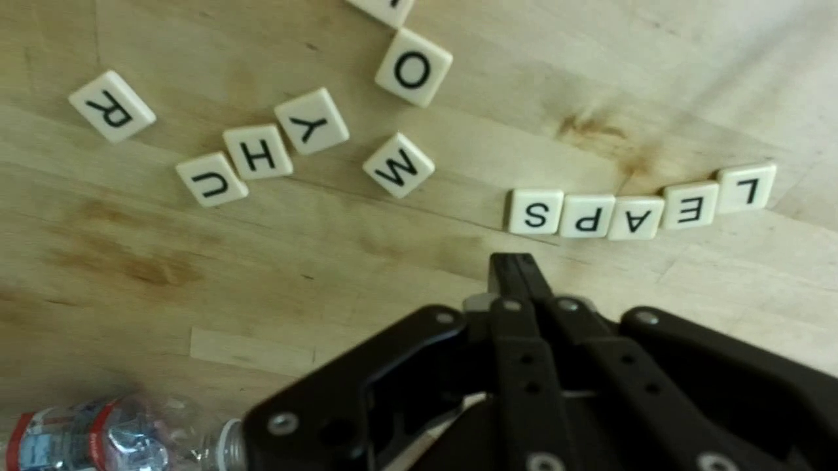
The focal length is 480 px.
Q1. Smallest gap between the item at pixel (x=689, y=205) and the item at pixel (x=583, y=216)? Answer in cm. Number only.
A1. 1.8

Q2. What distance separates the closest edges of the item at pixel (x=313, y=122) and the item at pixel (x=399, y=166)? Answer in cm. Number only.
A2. 1.1

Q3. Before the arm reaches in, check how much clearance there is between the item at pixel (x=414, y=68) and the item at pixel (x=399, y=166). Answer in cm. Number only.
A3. 1.3

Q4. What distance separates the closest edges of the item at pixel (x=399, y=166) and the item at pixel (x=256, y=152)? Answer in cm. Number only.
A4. 2.5

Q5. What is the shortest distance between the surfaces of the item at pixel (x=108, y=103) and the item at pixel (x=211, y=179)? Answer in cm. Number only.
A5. 1.6

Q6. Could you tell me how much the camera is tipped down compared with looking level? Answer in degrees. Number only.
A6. 52

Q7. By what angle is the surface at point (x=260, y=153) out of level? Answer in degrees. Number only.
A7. 1

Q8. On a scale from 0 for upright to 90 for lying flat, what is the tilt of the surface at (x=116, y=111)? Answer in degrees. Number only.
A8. 89

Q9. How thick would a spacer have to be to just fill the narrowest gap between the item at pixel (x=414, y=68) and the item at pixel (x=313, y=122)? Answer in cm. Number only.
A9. 1.6

